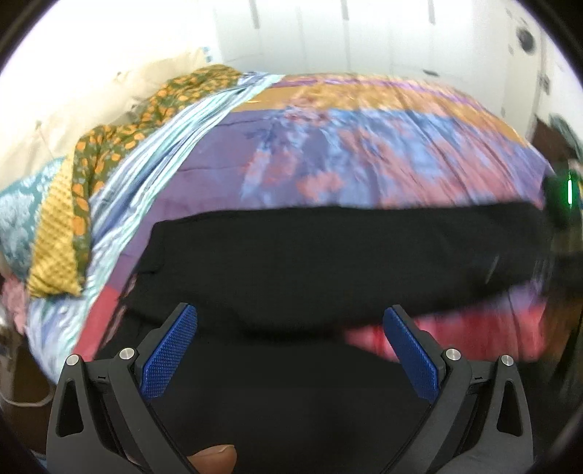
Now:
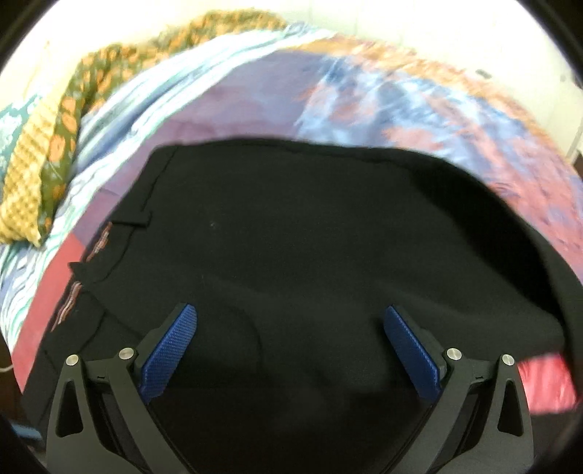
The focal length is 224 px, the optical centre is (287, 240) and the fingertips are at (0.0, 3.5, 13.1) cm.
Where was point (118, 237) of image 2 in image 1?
[142, 283]
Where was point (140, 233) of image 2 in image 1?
[156, 277]
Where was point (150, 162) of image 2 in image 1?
[153, 233]
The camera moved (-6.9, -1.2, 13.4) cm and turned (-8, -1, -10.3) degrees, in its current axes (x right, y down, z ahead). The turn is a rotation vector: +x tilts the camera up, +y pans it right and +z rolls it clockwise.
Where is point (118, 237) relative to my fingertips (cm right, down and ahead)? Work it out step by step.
Same point in image 1: (142, 283)
Lens distortion: too large to triangulate
Depth ≈ 14.4 cm
Right of the camera ≈ -13.8 cm
Down from the camera ≈ -0.3 cm
From the fingertips = (right, down, depth) - fingertips = (-13.8, -0.3, 14.4) - (0.0, 3.5, 13.1) = (-13.8, -3.8, 1.3) cm
Between the fingers? no
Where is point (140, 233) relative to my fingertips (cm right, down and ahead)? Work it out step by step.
Same point in image 1: (156, 277)
Lens distortion: too large to triangulate
Depth ≈ 14.5 cm
Right of the camera ≈ -11.3 cm
Down from the camera ≈ -0.6 cm
From the fingertips = (right, down, depth) - fingertips = (-11.3, -0.6, 14.5) - (0.0, 3.5, 13.1) = (-11.3, -4.1, 1.4) cm
Between the fingers? no
